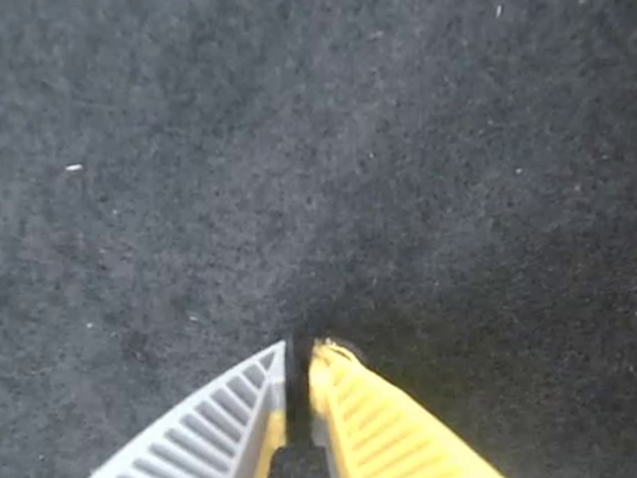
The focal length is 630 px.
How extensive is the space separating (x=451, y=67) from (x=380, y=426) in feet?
0.209

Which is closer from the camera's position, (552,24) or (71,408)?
(552,24)

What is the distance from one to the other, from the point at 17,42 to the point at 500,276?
9.9cm

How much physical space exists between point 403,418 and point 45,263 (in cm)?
7.5

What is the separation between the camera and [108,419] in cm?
13.4

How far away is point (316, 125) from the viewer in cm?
11.7

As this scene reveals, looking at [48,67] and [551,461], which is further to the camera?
[551,461]

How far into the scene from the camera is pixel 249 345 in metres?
0.129

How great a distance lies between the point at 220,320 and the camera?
12.8cm

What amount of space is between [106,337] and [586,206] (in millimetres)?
98

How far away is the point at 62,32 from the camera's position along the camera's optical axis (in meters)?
0.114

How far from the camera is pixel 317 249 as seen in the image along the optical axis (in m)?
0.124

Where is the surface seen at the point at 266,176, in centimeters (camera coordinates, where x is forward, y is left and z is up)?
(12.0, 1.0, 1.2)

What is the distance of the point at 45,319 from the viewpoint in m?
0.128

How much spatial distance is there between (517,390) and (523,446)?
0.014 meters

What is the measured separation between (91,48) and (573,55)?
0.085 meters

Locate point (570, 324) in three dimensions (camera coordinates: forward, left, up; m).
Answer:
(0.128, -0.051, -0.017)

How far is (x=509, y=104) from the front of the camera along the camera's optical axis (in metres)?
0.116

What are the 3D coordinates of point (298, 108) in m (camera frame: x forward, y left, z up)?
(0.117, 0.004, 0.024)

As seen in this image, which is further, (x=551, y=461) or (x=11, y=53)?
(x=551, y=461)

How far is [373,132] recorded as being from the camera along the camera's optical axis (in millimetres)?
118
